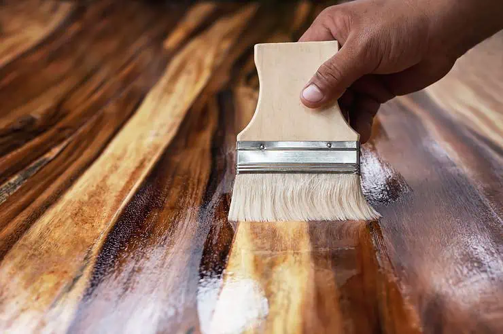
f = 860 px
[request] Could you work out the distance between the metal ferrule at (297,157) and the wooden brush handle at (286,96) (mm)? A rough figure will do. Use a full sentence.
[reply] The 3D distance between the metal ferrule at (297,157) and the wooden brush handle at (286,96) comes to 54 millimeters.
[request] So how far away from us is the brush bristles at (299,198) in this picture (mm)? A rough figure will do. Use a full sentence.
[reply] The camera depth at the brush bristles at (299,198) is 686 millimeters.
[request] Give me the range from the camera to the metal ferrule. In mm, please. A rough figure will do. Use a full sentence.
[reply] The range from the camera to the metal ferrule is 699 millimeters.
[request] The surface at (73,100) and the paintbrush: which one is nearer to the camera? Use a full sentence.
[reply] Comparing how far the surface at (73,100) and the paintbrush are from the camera, the nearer is the paintbrush.
